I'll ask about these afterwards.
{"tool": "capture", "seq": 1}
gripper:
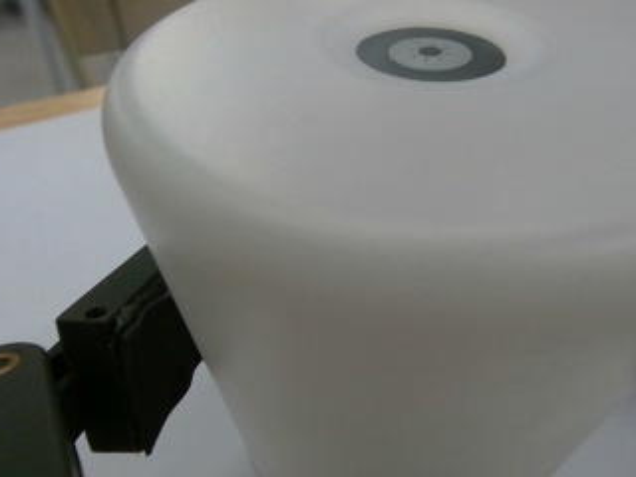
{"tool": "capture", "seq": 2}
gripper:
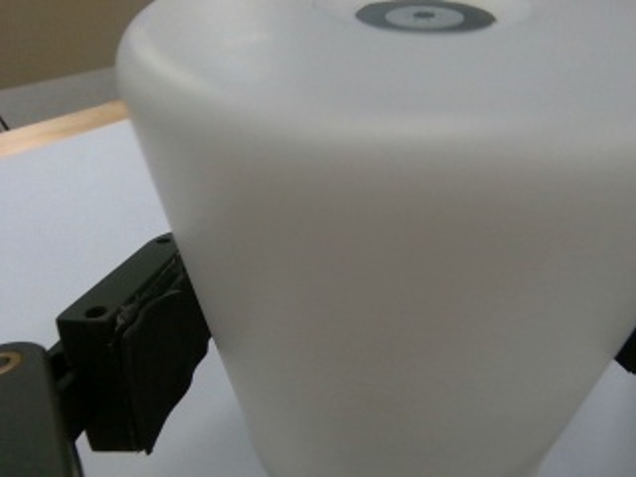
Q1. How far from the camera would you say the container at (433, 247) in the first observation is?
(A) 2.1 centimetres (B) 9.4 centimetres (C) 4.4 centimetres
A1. C

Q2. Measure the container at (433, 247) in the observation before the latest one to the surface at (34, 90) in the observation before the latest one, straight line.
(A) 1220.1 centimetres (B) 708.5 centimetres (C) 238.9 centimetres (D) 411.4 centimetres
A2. C

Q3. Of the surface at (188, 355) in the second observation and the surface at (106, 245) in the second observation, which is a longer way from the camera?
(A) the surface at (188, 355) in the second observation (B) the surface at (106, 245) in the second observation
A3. B

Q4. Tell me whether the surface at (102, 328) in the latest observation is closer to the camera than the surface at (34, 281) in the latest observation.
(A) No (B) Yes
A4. B

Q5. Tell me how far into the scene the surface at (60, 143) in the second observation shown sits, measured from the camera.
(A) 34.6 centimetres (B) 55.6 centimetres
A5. A

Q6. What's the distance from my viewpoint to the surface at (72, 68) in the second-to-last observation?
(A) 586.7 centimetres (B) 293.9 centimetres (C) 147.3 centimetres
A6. C

